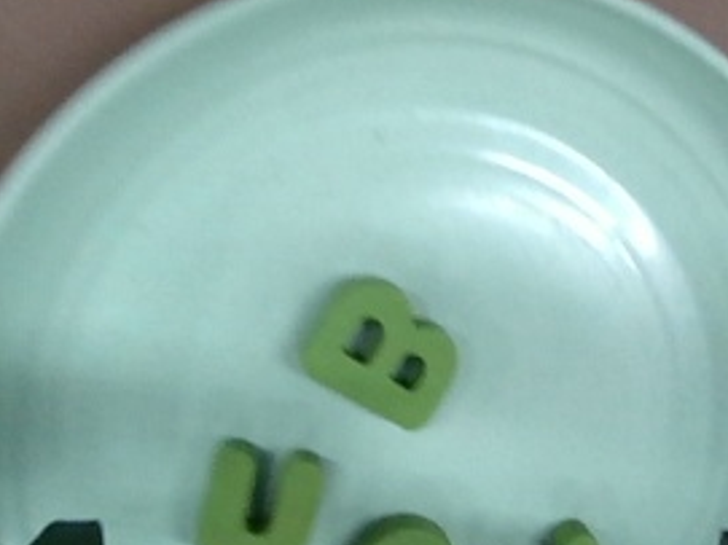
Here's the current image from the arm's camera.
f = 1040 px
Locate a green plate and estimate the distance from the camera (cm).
(390, 149), 22.0cm
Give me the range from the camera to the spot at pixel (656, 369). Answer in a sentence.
The spot at pixel (656, 369) is at a depth of 23.7cm.
